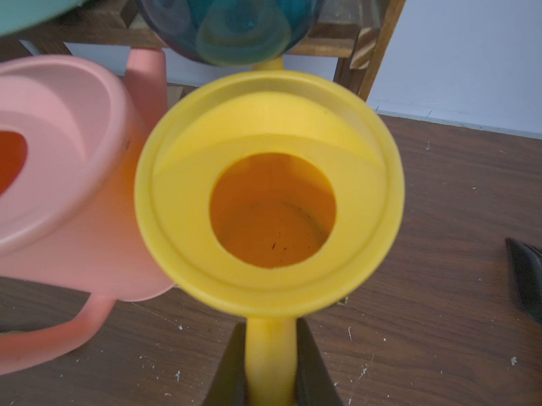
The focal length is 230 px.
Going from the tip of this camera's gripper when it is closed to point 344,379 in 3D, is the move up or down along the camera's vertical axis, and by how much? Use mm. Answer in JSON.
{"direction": "down", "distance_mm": 147}

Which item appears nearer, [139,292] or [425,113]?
[139,292]

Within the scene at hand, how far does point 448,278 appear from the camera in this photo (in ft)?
1.055

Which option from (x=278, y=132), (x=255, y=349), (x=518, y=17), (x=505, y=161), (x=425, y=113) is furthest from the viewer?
(x=425, y=113)

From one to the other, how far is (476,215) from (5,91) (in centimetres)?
50.7

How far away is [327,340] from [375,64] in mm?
288

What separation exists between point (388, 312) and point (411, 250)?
0.092 meters

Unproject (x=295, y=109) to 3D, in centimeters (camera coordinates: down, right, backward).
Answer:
(-3.3, 0.9, -8.7)

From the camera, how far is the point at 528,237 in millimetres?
344

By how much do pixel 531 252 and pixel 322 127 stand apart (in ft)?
1.333

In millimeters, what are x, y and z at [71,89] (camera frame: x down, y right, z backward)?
(-44, -82, -91)

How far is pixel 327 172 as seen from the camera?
84 millimetres

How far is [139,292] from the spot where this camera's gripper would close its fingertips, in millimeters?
108

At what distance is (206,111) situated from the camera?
0.084 meters

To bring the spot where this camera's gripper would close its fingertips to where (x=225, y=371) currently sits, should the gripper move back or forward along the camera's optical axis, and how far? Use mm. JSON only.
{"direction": "back", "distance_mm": 30}

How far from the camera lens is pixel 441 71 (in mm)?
387

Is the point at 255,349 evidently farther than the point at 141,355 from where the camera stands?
No

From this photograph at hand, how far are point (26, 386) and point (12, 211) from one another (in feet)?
1.193

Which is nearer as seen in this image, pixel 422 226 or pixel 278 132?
pixel 278 132

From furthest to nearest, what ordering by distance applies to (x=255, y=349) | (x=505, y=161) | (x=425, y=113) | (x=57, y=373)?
(x=425, y=113) > (x=505, y=161) > (x=57, y=373) > (x=255, y=349)

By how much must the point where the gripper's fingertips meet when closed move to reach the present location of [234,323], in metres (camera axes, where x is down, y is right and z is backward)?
(0.098, -0.046, -0.204)

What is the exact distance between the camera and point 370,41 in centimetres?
11.2

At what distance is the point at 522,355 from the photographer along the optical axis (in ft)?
0.930

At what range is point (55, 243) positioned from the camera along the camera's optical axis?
7.9cm

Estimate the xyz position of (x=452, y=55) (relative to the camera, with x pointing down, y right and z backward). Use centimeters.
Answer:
(-21.4, 28.1, -36.3)

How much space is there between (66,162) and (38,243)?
0.028 metres

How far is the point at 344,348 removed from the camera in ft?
0.942
